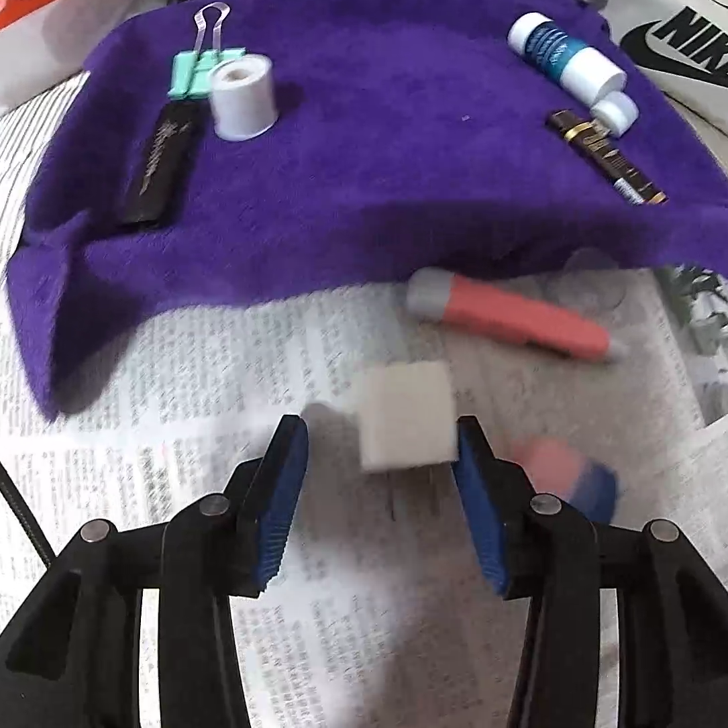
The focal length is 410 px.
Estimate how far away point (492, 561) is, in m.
0.070
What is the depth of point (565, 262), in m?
0.151
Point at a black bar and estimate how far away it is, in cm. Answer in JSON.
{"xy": [158, 165], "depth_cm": 15.0}
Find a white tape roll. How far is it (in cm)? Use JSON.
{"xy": [243, 98], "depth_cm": 15.3}
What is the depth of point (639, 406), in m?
0.138
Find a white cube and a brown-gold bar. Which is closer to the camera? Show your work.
White cube: at (409, 417), depth: about 10.4 cm
Brown-gold bar: at (607, 158), depth: about 17.7 cm
Depths: 10.4 < 17.7
Closer: white cube
